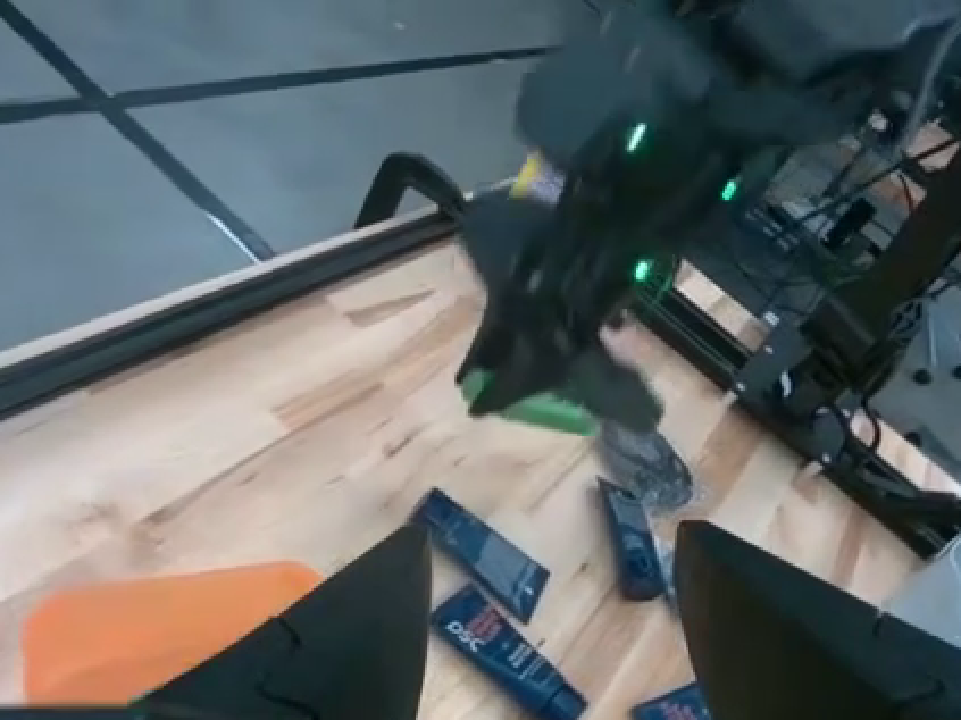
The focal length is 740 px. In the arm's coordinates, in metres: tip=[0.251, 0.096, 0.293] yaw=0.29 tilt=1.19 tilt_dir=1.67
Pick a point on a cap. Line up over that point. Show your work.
Cap: at (564, 707)
Spot straight below the gripper: below the image
Error right in the image ≈ 0.159 m
Error up in the image ≈ 0.121 m
Image right, in the arm's axes = (cos(yaw), sin(yaw)) = (cos(0.29), sin(0.29)) = (0.958, 0.286)
Image up, in the arm's axes = (-sin(yaw), cos(yaw)) = (-0.286, 0.958)
Move = error right * image right + error up * image up = 0.159 * (0.958, 0.286) + 0.121 * (-0.286, 0.958) = (0.118, 0.161) m
New position = tip + move = (0.251, 0.096) + (0.118, 0.161) = (0.369, 0.257) m
Length of the move = sqrt(0.118^2 + 0.161^2) = 0.200 m
Lined up to begin with (within 0.02 m)? 0.200 >= 0.02, so no
